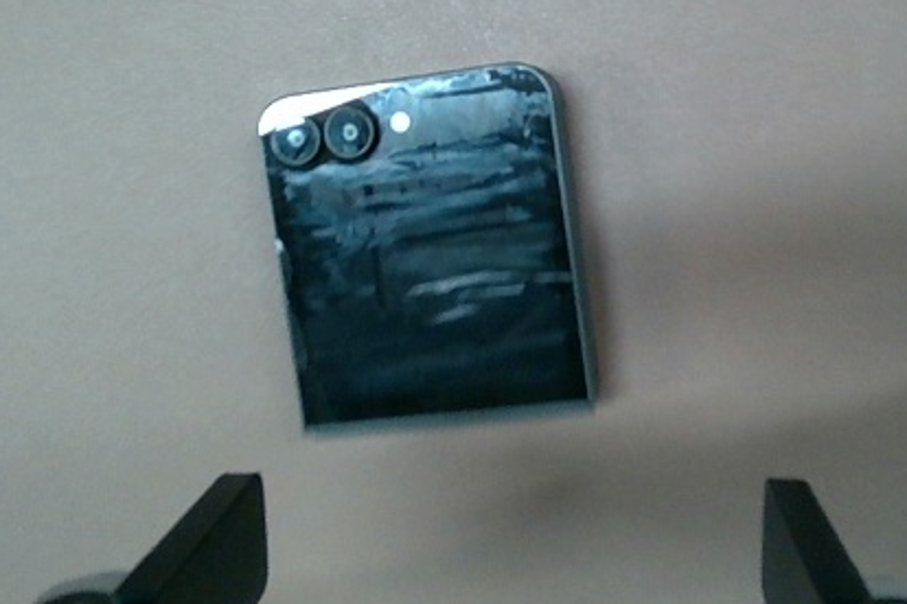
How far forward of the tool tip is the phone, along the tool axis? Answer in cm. 5.2
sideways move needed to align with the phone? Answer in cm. 2.8 left
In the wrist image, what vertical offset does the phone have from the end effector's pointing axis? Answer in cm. 5.5 up
